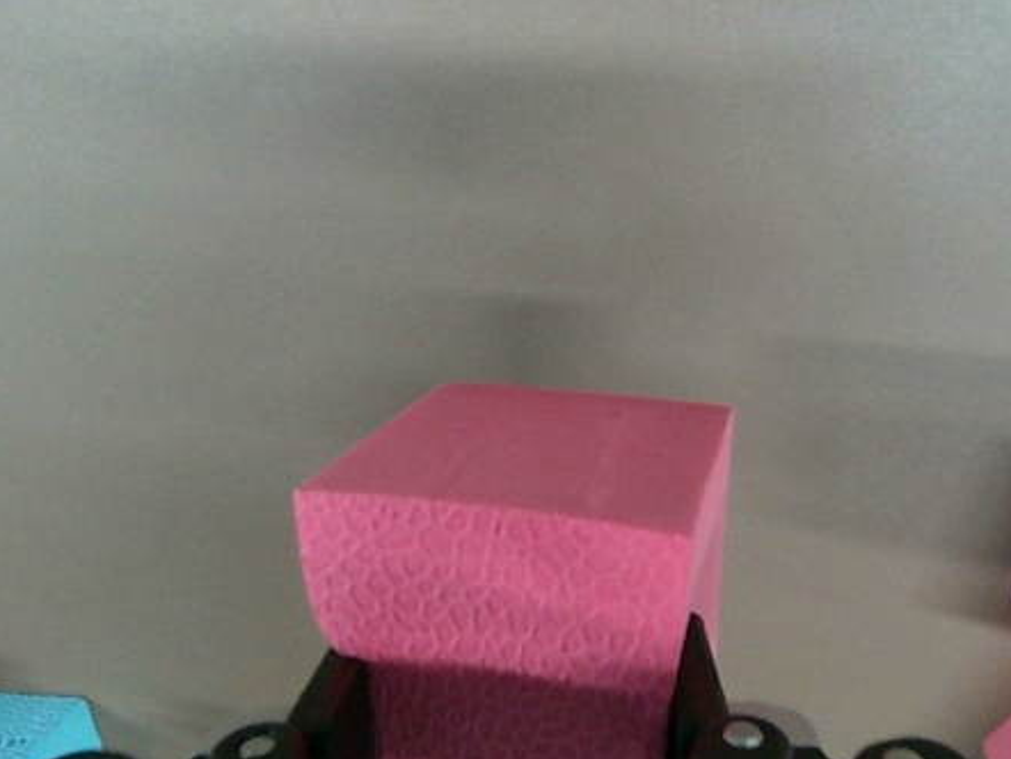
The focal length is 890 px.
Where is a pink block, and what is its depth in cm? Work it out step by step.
Pixel: (513, 547)
Opposite edges: (313, 610), (680, 642)
Apparent size = √((680 - 313)² + (642 - 610)²) = 368 px
Actual size ≈ 5.5 cm
Depth = focal length × actual size / apparent size = 890 × 5.5 / 368 = 13.3 cm
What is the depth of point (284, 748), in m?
0.113
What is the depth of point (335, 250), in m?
0.293
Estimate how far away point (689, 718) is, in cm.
12.1
